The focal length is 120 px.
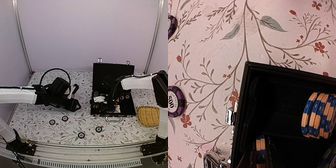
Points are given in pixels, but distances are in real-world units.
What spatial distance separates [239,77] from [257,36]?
0.152ft

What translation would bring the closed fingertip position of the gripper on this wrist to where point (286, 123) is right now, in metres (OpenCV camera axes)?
(0.023, -0.017, 0.006)

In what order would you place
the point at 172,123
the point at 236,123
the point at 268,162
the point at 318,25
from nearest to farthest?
the point at 268,162 → the point at 236,123 → the point at 318,25 → the point at 172,123

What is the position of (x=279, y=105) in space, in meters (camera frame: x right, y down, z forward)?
(0.025, 0.020, 0.107)

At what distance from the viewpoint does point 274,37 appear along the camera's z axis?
11.6 cm

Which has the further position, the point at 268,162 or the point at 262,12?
the point at 262,12

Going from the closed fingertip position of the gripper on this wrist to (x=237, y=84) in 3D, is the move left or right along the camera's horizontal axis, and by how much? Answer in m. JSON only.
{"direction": "left", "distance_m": 0.022}

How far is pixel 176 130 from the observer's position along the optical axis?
0.131m

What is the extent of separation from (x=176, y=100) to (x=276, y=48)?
0.128 metres

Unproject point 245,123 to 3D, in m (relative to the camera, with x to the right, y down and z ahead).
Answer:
(-0.004, 0.027, 0.080)

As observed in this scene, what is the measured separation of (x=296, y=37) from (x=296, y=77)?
5.5 cm

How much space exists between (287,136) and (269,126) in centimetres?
1.7

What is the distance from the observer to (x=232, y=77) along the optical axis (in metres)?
0.121

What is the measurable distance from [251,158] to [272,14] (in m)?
0.136

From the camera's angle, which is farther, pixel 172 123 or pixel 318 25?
pixel 172 123

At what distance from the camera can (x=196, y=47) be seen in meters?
0.128

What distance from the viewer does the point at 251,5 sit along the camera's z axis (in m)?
0.120

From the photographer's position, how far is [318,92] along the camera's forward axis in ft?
0.272

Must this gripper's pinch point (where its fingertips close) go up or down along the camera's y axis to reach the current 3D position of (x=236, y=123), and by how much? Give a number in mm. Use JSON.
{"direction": "up", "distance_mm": 22}

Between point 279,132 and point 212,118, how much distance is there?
0.239 ft

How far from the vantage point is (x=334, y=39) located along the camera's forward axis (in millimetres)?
106

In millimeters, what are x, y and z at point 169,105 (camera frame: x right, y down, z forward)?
(-105, 27, 126)

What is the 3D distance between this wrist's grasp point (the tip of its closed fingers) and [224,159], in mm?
41

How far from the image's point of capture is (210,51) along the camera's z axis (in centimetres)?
12.5

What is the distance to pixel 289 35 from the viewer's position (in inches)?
4.47

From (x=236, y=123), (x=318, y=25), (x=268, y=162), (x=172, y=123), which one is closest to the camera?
(x=268, y=162)

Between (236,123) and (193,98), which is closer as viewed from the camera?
(236,123)
